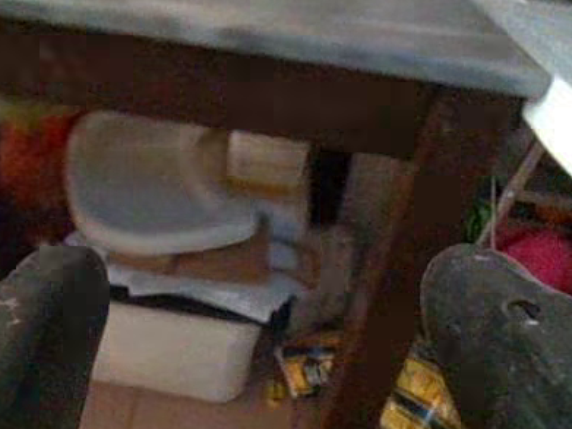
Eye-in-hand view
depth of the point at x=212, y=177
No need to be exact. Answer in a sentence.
Its depth is about 1011 millimetres.
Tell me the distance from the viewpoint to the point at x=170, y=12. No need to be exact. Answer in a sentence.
I'd estimate 436 millimetres.
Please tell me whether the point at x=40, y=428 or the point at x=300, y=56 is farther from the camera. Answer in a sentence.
That would be the point at x=300, y=56.
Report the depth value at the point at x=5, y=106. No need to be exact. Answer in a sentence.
I'd estimate 1040 millimetres.
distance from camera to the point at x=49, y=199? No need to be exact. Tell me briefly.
Looks like 1010 millimetres.
